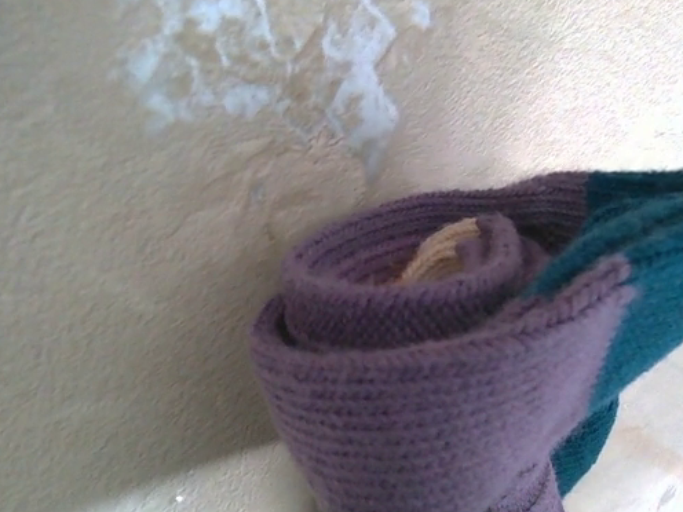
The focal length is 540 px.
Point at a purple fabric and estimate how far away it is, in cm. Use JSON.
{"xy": [423, 398], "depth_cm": 5.7}
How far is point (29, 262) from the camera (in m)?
0.07
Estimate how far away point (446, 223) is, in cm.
9.2
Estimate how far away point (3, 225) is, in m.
0.06
